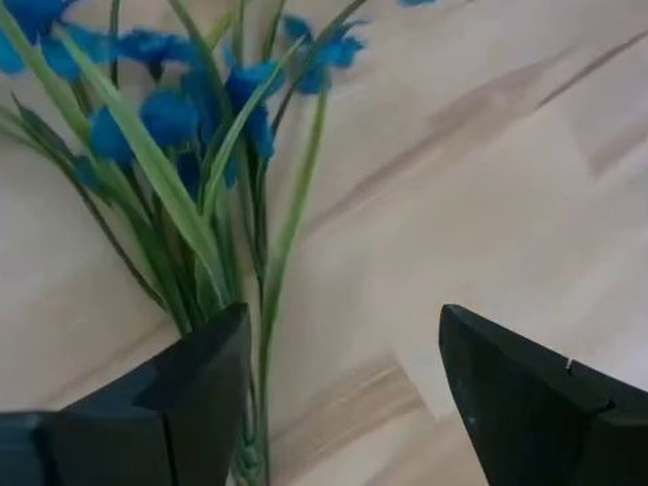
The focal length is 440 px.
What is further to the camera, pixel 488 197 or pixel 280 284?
pixel 488 197

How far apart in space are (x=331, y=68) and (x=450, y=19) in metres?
0.080

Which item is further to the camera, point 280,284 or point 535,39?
point 535,39

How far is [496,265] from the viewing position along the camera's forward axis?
0.810ft

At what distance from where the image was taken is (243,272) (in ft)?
0.621

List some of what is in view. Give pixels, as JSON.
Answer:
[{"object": "stem", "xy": [265, 365]}]

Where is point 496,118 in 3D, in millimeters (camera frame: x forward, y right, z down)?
(252, 97, -71)

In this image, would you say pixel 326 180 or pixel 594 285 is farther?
pixel 594 285

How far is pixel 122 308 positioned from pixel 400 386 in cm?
13.7

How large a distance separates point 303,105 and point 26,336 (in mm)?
151

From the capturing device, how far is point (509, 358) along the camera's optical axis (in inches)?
3.02

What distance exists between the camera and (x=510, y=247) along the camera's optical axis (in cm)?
25.2

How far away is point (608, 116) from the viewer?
0.942 feet

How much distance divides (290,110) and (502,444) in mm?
166

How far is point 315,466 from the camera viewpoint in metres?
0.201

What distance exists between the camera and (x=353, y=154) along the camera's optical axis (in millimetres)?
216

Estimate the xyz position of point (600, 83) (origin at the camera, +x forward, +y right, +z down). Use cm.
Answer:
(28.6, 17.7, -10.3)

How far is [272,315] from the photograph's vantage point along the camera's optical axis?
0.190 meters
